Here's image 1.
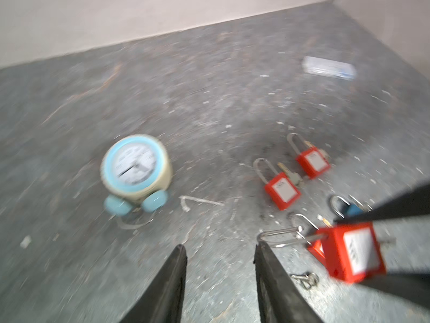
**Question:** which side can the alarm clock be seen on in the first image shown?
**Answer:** left

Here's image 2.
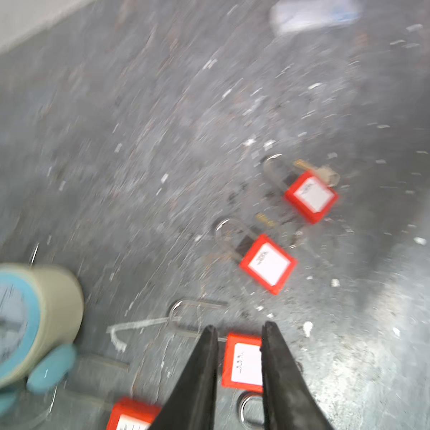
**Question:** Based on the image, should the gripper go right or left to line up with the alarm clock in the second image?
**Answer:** left

